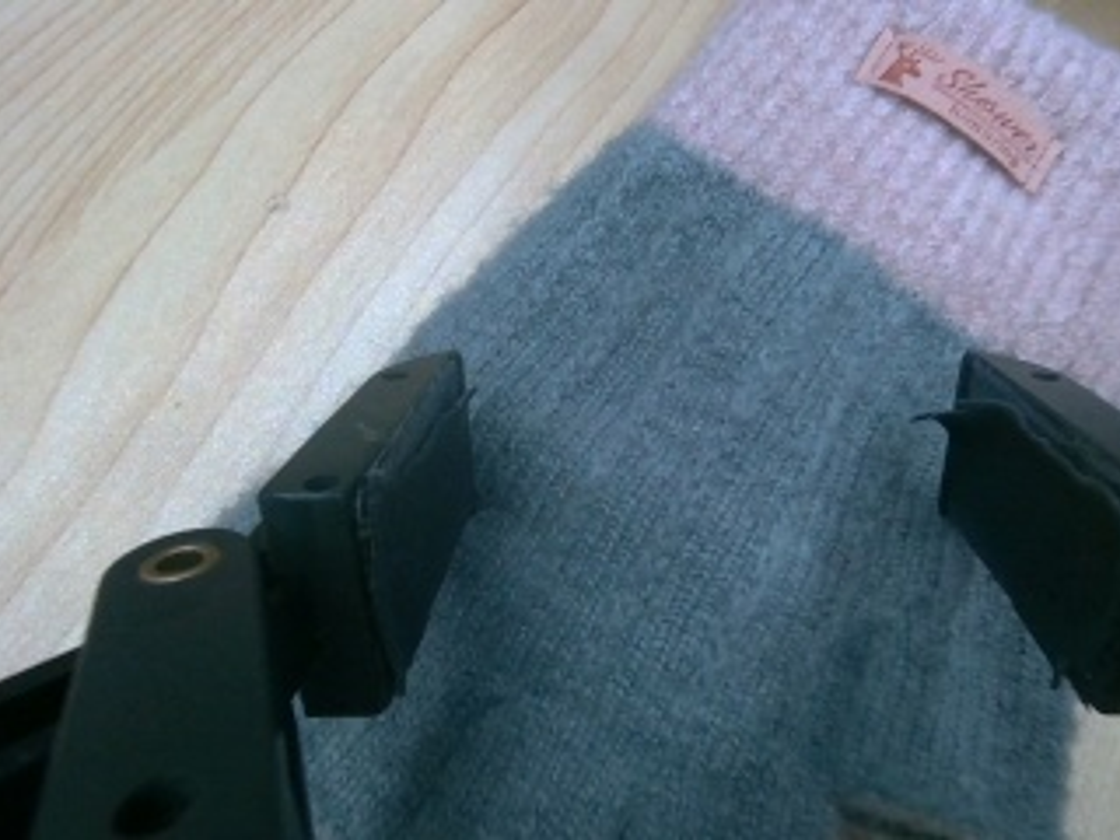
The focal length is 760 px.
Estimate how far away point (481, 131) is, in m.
0.15
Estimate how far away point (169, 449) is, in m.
0.12
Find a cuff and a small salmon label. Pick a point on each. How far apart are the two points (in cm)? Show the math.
Cuff: at (950, 194), depth ≈ 10.9 cm
Small salmon label: at (957, 103), depth ≈ 10.9 cm
Gap in the image plane ≈ 1.4 cm
Depth gap = 10.9 - 10.9 = 0.0 cm
Distance = √(gap in the image plane² + depth gap²) = √(1.4² + 0.0²) = 1.4 cm
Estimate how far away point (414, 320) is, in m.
0.13
